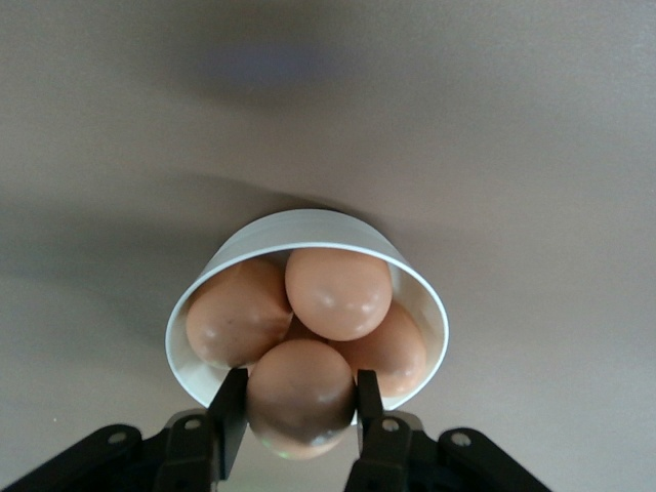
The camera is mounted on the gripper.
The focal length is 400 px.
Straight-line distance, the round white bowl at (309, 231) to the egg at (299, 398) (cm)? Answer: 6 centimeters
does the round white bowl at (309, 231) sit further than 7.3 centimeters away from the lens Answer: yep
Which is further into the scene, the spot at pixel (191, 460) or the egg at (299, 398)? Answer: the egg at (299, 398)
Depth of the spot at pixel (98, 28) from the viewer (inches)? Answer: 5 inches
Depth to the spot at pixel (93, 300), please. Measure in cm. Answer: 20 centimeters
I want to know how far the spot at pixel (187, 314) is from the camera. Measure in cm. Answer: 16 centimeters
